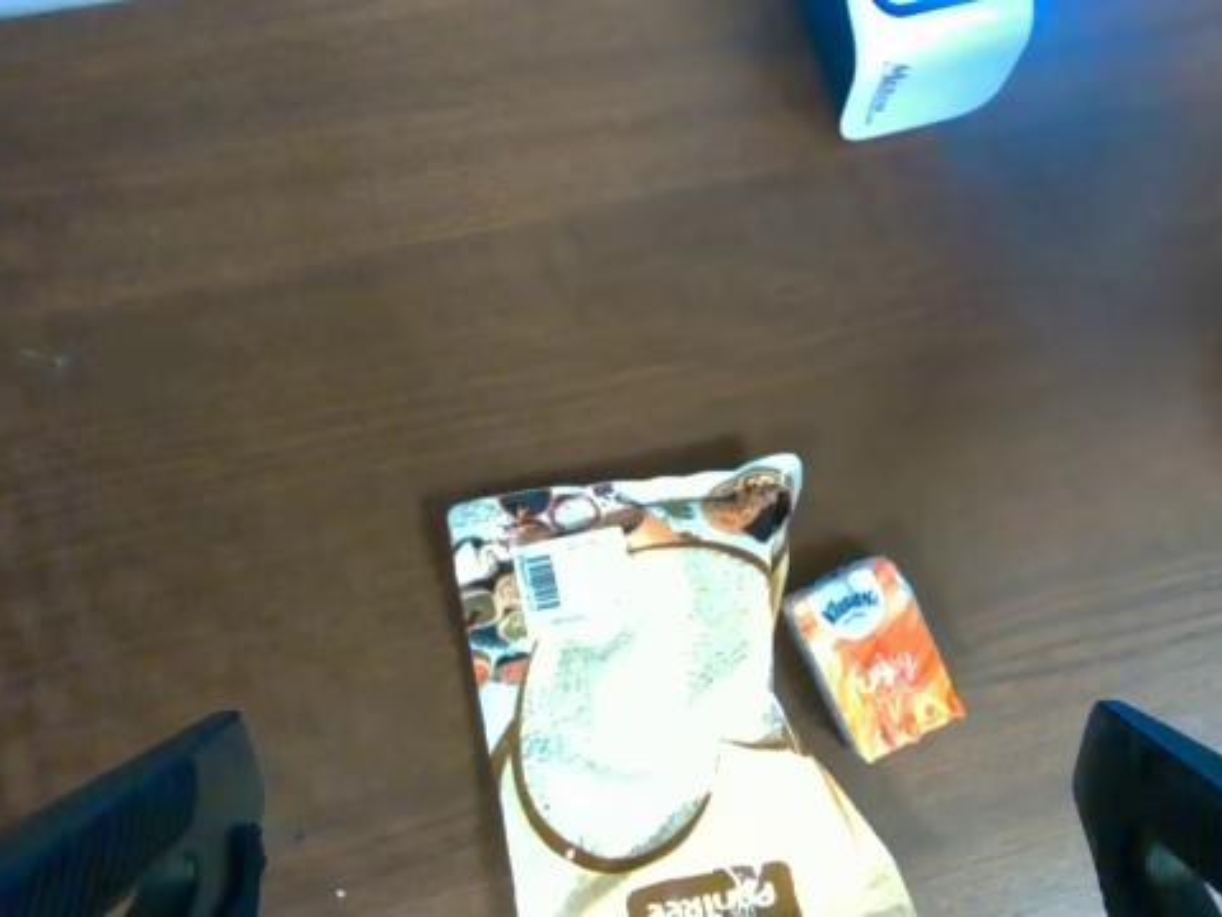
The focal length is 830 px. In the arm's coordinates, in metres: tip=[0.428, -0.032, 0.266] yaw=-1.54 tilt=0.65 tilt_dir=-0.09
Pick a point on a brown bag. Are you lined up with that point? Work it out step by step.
Brown bag: at (635, 701)
Where the gripper would land, going straight down: (615, 657)
Error right in the image ~ 0.008 m
Error up in the image ~ -0.018 m
Image right, in the arm's axes = (cos(yaw), sin(yaw)) = (cos(-1.54), sin(-1.54)) = (0.031, -1.000)
Image up, in the arm's axes = (-sin(yaw), cos(yaw)) = (1.000, 0.031)
Move = error right * image right + error up * image up = 0.008 * (0.031, -1.000) + (-0.018) * (1.000, 0.031) = (-0.018, -0.009) m
Target = tip + move = (0.428, -0.032) + (-0.018, -0.009) = (0.410, -0.041) m
Distance to move = sqrt((-0.018)**2 + (-0.009)**2) = 0.02012 m
Lined up (within 0.02 m)? 0.02012 >= 0.02, so no
